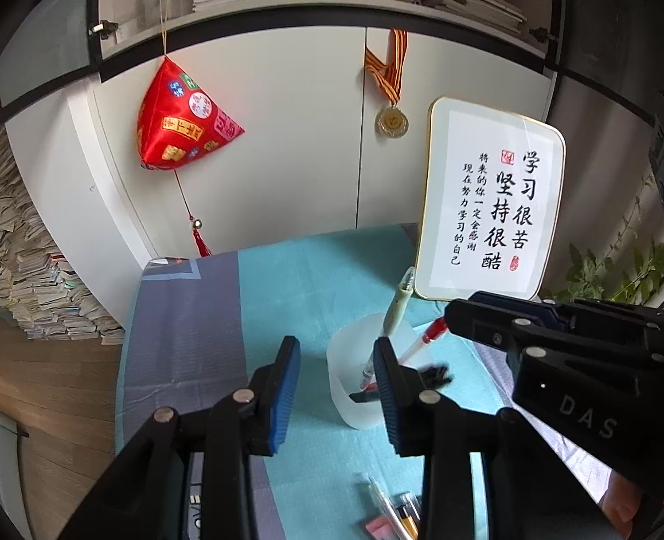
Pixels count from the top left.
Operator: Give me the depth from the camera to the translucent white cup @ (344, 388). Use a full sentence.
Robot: Seen from the camera, the translucent white cup @ (344, 388) lies at a depth of 16.9 centimetres.
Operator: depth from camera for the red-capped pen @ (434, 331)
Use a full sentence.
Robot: The range from the camera to the red-capped pen @ (434, 331) is 15.4 centimetres.
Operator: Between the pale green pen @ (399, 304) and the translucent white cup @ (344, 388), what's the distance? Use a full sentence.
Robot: The vector from the pale green pen @ (399, 304) to the translucent white cup @ (344, 388) has a length of 6.7 centimetres.
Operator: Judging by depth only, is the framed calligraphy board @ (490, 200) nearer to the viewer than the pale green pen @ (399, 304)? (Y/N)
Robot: N
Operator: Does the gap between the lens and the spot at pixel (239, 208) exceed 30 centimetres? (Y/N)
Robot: Y
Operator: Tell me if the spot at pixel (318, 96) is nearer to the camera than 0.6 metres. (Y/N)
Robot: Y
